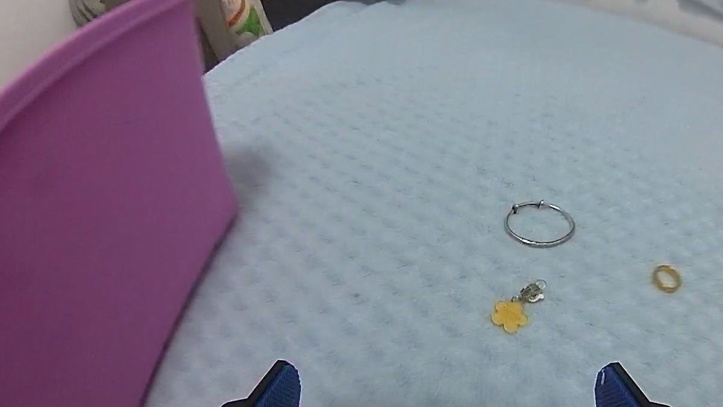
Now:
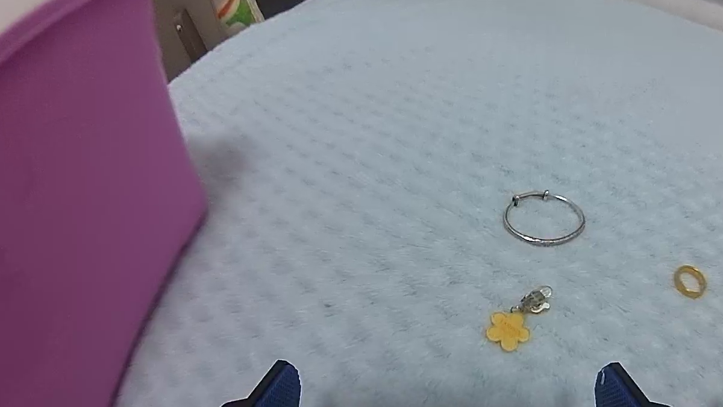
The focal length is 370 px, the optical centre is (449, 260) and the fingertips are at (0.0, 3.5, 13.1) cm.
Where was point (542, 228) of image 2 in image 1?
[538, 233]
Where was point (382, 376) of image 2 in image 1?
[405, 354]
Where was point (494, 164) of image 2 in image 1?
[496, 177]
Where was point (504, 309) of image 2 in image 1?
[506, 298]
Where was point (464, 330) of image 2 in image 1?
[473, 315]
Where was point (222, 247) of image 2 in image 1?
[254, 245]
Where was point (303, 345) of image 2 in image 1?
[336, 329]
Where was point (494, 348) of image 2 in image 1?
[498, 330]
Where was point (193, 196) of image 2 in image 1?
[225, 199]
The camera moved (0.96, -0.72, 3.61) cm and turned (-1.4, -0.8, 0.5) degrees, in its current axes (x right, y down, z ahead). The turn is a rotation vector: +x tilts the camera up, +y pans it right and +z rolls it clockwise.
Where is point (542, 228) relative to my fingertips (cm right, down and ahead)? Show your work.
Match in image 1: (538, 233)
Lens distortion: small
Without the rotation = (538, 233) rotated by (1.4, 0.8, -0.5) degrees = (543, 223)
Parallax in y = 223 - 228 = -5 px, too small to triangulate
Estimated depth ≈ 21.8 cm
Right of the camera = (x - centre x) · depth / focal length = (542 - 449) · 21.8 / 370 = 5.5 cm
Down from the camera = (y - centre y) · depth / focal length = (228 - 260) · 21.8 / 370 = -1.9 cm
Offset = (right, down, depth) - fingertips = (5.5, -1.9, 21.8) - (0.0, 3.5, 13.1) = (5.5, -5.4, 8.7) cm
If I closed now, would that point be between the fingertips? no
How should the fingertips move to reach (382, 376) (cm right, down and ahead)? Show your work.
Match in image 1: (405, 354)
Lens distortion: too large to triangulate
Estimated depth ≈ 16.0 cm
Right of the camera ≈ -3.0 cm
Down from the camera ≈ 5.3 cm
Offset = (right, down, depth) - fingertips = (-3.0, 5.3, 16.0) - (0.0, 3.5, 13.1) = (-3.0, 1.8, 2.9) cm
If I closed now, would that point be between the fingertips? no
